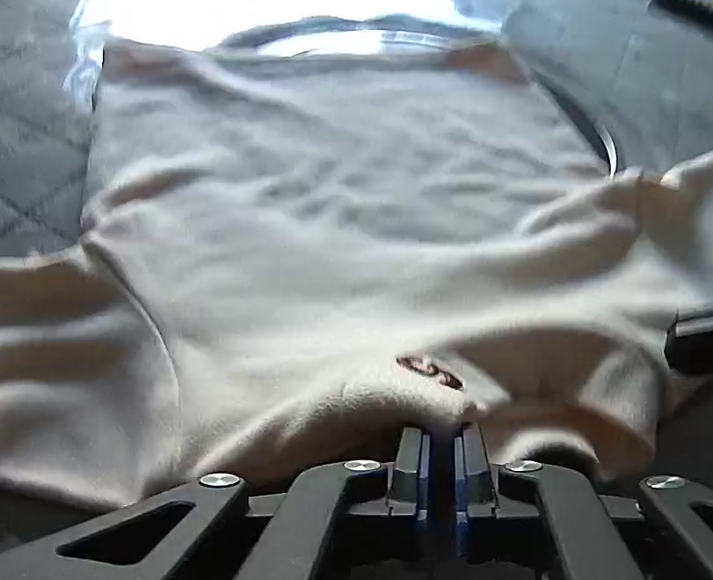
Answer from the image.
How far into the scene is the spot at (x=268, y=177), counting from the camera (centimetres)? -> 32.3 centimeters
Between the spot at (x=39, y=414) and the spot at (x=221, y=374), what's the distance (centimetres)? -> 6.8 centimeters
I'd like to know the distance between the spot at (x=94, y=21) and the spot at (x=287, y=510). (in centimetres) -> 48.0 centimeters
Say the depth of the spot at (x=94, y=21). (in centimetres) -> 45.5 centimeters
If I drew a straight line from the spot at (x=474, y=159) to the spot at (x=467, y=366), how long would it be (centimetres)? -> 17.5 centimeters
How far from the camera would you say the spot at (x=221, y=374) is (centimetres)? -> 21.8 centimeters
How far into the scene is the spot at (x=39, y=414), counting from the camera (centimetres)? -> 20.6 centimeters
